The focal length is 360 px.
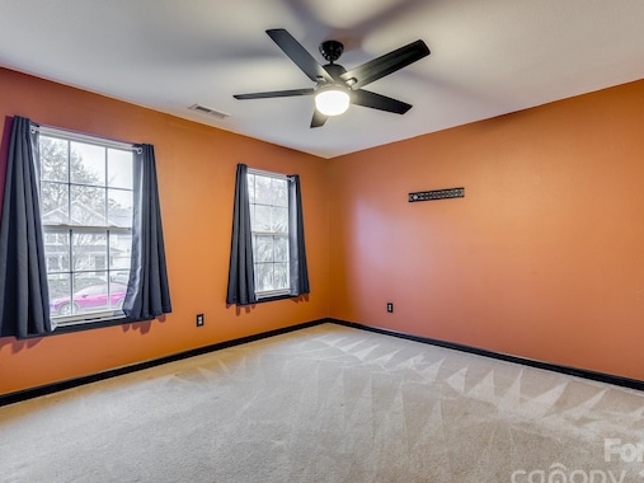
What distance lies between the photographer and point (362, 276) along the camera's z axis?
15.7 ft

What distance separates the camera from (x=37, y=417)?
2452 mm

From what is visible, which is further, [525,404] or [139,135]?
[139,135]

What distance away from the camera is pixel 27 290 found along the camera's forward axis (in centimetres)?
266

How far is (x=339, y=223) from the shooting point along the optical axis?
16.7ft

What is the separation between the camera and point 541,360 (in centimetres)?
326

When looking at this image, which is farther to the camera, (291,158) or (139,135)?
(291,158)

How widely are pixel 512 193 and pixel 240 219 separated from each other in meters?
2.83

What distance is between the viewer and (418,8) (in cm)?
195

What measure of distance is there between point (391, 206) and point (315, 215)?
1.14 m

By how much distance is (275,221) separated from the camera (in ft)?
15.3

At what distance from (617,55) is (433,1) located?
1.51 meters

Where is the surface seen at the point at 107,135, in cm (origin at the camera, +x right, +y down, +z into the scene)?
(-187, -92, 317)

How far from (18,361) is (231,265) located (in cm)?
191

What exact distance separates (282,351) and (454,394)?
181 cm

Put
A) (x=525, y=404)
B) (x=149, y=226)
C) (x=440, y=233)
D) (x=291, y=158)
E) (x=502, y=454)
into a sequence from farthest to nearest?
(x=291, y=158)
(x=440, y=233)
(x=149, y=226)
(x=525, y=404)
(x=502, y=454)

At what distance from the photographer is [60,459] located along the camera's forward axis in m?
1.98

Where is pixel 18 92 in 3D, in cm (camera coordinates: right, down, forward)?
(-226, -111, 273)

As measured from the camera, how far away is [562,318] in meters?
3.15

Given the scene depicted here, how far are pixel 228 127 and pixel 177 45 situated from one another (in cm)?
161

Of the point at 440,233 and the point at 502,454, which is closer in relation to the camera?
the point at 502,454

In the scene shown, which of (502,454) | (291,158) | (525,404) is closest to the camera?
(502,454)

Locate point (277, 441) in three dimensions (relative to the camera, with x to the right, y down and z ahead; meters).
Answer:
(-0.26, 1.18, 2.12)
